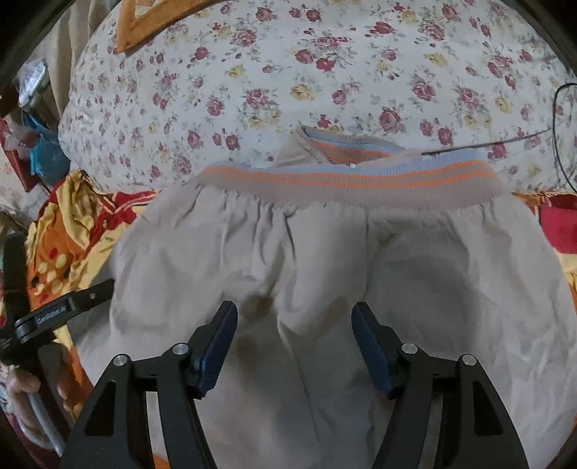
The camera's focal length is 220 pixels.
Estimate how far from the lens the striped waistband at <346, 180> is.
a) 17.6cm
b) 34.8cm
a
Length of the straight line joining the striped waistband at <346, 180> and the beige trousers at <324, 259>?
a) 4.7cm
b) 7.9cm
b
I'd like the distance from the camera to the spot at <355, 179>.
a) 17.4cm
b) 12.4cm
a
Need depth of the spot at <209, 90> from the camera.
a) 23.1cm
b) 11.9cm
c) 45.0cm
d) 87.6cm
a
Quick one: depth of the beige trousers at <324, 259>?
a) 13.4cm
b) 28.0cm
a
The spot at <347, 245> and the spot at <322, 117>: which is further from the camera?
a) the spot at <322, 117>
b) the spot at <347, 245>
a
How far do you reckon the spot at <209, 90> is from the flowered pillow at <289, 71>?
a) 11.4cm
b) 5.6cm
a
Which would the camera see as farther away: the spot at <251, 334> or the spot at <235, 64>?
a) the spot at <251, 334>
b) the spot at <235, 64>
b
